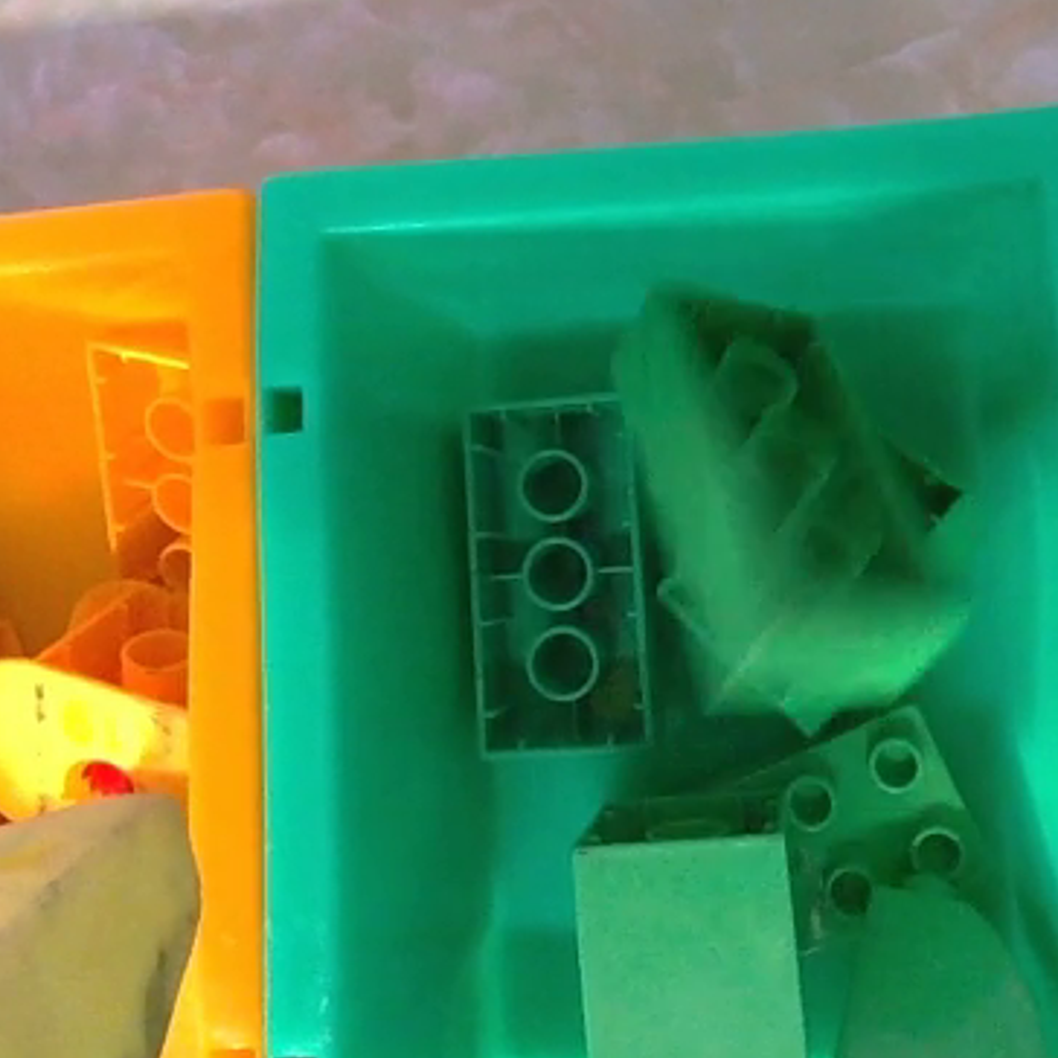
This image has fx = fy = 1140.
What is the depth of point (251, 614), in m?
0.158
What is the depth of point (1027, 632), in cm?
17.8
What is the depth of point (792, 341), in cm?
17.6
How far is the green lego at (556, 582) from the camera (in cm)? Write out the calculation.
Physical size ~ 6.2 cm
Endpoints: (546, 404), (567, 749)
Size in the image = sqrt((567 - 546)**2 + (749 - 404)**2) = 346 px
Depth = focal length * physical size / size in the image = 1140 * 6.2 / 346 = 20.4 cm
